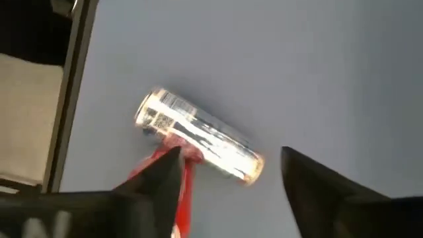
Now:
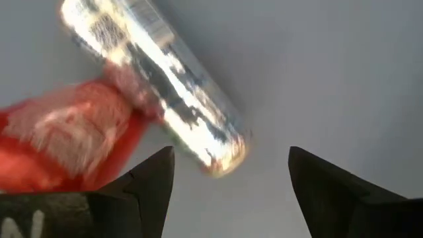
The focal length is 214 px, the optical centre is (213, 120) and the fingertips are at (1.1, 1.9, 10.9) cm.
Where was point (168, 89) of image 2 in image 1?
[202, 140]
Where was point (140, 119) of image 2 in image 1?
[190, 163]
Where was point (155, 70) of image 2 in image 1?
[191, 132]
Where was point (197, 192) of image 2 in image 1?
[239, 202]
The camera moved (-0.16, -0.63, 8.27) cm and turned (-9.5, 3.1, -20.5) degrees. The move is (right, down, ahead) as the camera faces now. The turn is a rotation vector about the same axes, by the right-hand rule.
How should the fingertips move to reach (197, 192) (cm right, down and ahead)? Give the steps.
Match in image 1: (239, 202)
Lens distortion: small
Corrected for the turn = (239, 202) rotated by (9.5, -3.1, 20.5) degrees = (204, 166)
Parallax in y = 166 - 192 = -26 px
Pixels from centre = 166 - 120 = 46 px
Depth = (focal length * move down - pixels from centre * move ahead) / parallax = (214 * (-0.63) - 46 * 8.27) / (-26) = (-134.82 - 380.42) / (-26) = -515.24 / (-26) = 19.8 cm
Right of the camera = (x - centre x) * depth / focal length = (197 - 213) * 19.8 / 214 = -1.5 cm
Down from the camera = (y - centre y) * depth / focal length = (192 - 120) * 19.8 / 214 = 6.7 cm
Offset = (right, down, depth) - fingertips = (-1.5, 6.7, 19.8) - (1.1, 1.9, 10.9) = (-2.6, 4.8, 8.9) cm
Between the fingers? no
